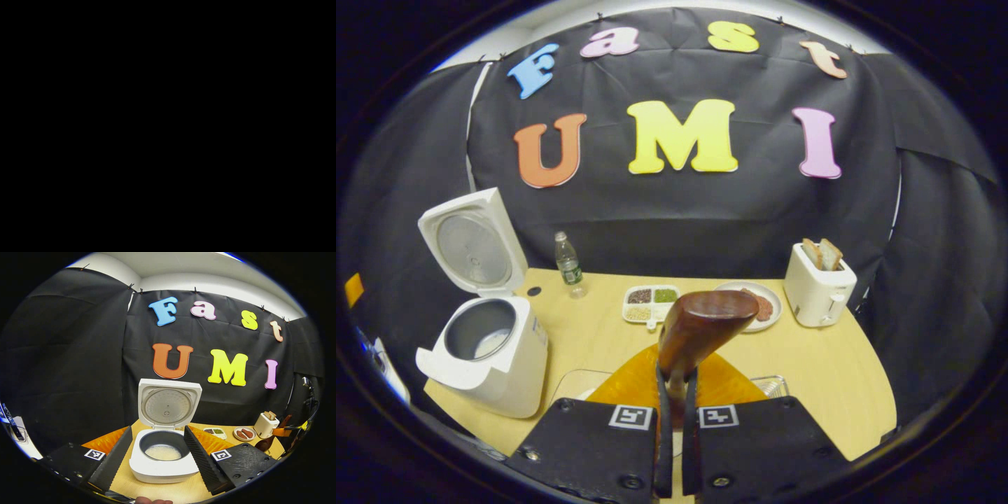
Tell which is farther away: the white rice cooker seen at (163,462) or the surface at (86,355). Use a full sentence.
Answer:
Out of the white rice cooker seen at (163,462) and the surface at (86,355), the one further from the camera is the surface at (86,355).
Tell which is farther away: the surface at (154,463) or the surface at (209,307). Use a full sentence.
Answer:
Out of the surface at (154,463) and the surface at (209,307), the one further from the camera is the surface at (209,307).
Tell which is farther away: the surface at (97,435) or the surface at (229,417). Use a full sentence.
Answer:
Out of the surface at (97,435) and the surface at (229,417), the one further from the camera is the surface at (229,417).
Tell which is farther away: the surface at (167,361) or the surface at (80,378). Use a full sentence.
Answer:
Out of the surface at (167,361) and the surface at (80,378), the one further from the camera is the surface at (167,361).
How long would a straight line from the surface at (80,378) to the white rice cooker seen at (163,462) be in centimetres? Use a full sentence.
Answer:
As the crow flies, the surface at (80,378) to the white rice cooker seen at (163,462) is 72 centimetres.
